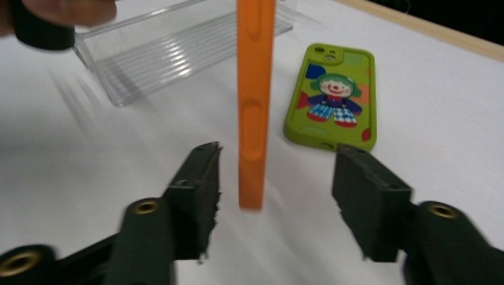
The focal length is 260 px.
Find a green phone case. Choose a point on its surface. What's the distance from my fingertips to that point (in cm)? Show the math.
Where the fingertips would meet: at (272, 157), depth ≈ 11.2 cm
Green phone case: at (331, 114), depth ≈ 22.8 cm
Ahead = object depth − fingertip depth = 22.8 − 11.2 = 11.6 cm
Right of the fingertips ≈ 6.1 cm
Down from the fingertips ≈ -3.1 cm
Total distance = √(ahead² + right² + down²) = √(11.6² + 6.1² + (-3.1)²) = 13.5 cm
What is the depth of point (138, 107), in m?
0.256
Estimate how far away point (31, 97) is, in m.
0.269
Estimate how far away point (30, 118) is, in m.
0.250
